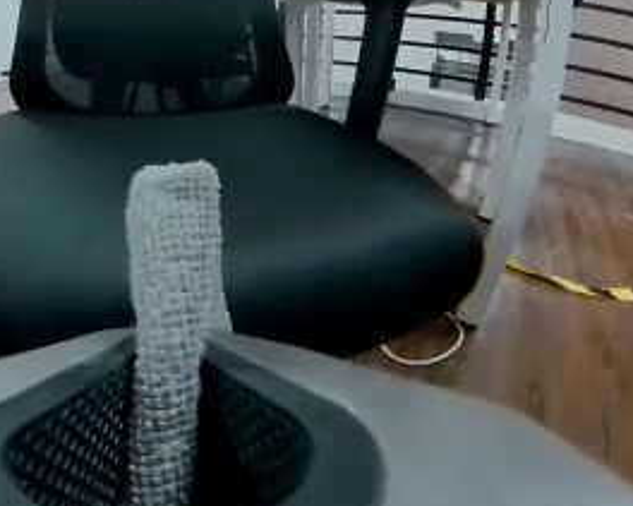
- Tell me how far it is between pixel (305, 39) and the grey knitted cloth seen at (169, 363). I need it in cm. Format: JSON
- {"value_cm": 137.7}
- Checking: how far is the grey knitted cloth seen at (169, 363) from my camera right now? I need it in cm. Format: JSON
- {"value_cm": 8.3}
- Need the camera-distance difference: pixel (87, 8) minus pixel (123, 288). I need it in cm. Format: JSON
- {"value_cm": 23.9}
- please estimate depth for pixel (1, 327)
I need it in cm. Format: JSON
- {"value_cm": 13.4}
